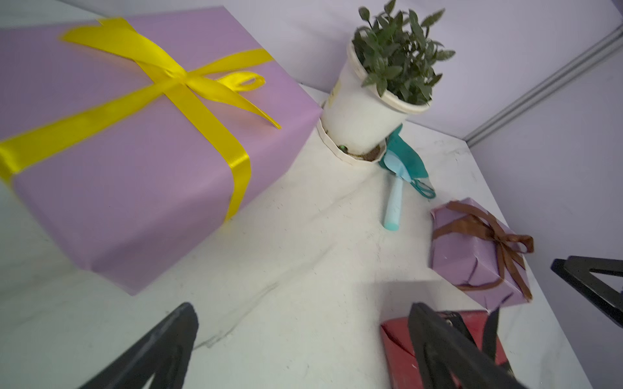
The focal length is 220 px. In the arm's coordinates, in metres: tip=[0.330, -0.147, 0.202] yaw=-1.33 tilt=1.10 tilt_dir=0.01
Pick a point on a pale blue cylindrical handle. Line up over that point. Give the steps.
Pale blue cylindrical handle: at (394, 203)
Going straight down, the gripper lands at: (237, 333)
Gap right in the picture ~ 0.245 m
Gap up in the picture ~ 0.191 m
Picture right, in the arm's axes = (cos(yaw), sin(yaw)) = (cos(-1.33), sin(-1.33)) = (0.238, -0.971)
Picture up, in the arm's axes = (-sin(yaw), cos(yaw)) = (0.971, 0.238)
Move = gap right * picture right + gap up * picture up = 0.245 * (0.238, -0.971) + 0.191 * (0.971, 0.238) = (0.244, -0.192) m
Target = tip + move = (0.330, -0.147) + (0.244, -0.192) = (0.574, -0.339) m
Length of the move = sqrt(0.244**2 + (-0.192)**2) = 0.310 m
Lined up before moving (within 0.02 m)? 0.310 >= 0.02, so no
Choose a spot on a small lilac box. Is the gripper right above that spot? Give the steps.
Small lilac box: at (464, 257)
Going straight down, the gripper lands at: (237, 333)
Gap right in the picture ~ 0.330 m
Gap up in the picture ~ 0.098 m
Picture right, in the arm's axes = (cos(yaw), sin(yaw)) = (cos(-1.33), sin(-1.33)) = (0.238, -0.971)
Picture up, in the arm's axes = (-sin(yaw), cos(yaw)) = (0.971, 0.238)
Move = gap right * picture right + gap up * picture up = 0.330 * (0.238, -0.971) + 0.098 * (0.971, 0.238) = (0.174, -0.297) m
Target = tip + move = (0.330, -0.147) + (0.174, -0.297) = (0.504, -0.444) m
Length of the move = sqrt(0.174**2 + (-0.297)**2) = 0.344 m
Lined up (within 0.02 m)? 0.344 >= 0.02, so no
